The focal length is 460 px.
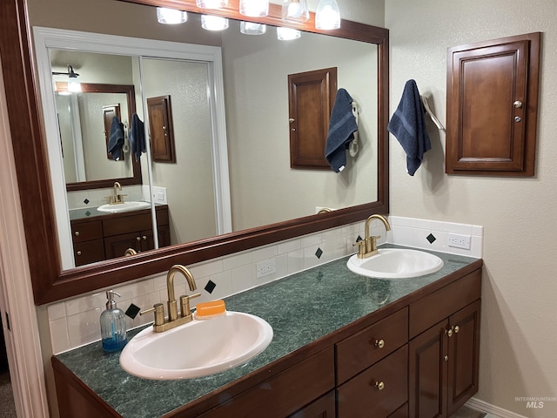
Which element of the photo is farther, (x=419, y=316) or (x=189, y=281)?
(x=419, y=316)

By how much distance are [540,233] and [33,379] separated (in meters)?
2.19

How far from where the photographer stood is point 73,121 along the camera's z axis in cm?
156

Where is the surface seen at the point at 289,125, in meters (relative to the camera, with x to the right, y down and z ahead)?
(0.05, -0.42, 2.32)

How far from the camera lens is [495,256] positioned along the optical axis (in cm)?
238

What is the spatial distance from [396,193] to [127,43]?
1.71 metres

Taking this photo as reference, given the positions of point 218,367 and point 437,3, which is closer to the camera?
point 218,367

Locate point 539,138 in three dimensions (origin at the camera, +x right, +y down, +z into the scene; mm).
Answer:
(1208, -325, 2146)

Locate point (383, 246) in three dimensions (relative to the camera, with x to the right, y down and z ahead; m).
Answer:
(0.61, 0.22, 2.70)

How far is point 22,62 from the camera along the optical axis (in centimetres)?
136

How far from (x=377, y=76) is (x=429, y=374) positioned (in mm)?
1583

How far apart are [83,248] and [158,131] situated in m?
0.54

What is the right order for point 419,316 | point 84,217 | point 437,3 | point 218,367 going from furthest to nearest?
point 437,3
point 419,316
point 84,217
point 218,367

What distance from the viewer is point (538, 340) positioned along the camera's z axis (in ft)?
7.54

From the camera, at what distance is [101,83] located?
1629 mm

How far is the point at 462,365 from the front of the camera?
2.41 meters

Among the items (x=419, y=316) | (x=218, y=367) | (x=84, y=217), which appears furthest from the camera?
(x=419, y=316)

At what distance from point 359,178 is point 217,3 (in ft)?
4.02

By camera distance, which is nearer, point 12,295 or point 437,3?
point 12,295

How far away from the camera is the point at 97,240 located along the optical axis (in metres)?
1.62

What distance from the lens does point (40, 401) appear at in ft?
4.91

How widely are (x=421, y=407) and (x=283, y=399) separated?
0.99 m

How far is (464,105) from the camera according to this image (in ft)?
7.72
